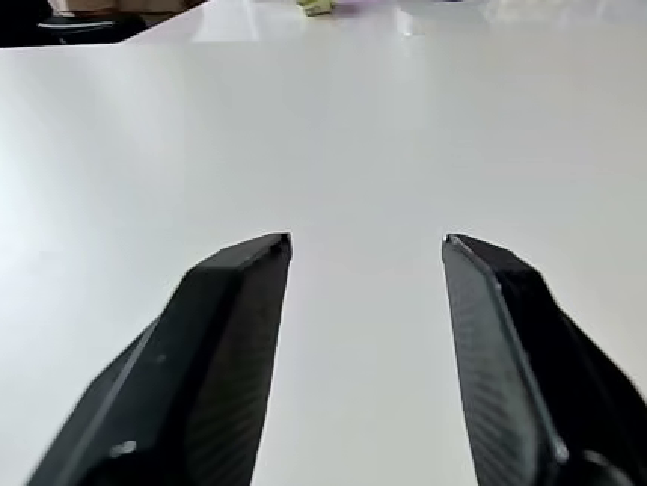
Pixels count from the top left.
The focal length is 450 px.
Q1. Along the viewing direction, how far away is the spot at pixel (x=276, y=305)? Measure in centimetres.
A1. 9 cm.

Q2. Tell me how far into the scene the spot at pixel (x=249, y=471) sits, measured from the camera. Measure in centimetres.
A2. 8 cm.

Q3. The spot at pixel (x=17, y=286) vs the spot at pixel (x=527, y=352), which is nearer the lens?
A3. The spot at pixel (x=527, y=352).

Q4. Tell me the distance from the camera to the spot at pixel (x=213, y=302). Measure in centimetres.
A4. 7 cm.

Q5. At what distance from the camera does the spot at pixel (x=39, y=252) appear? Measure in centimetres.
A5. 24 cm.

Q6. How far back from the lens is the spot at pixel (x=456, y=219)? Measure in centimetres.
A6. 22 cm.

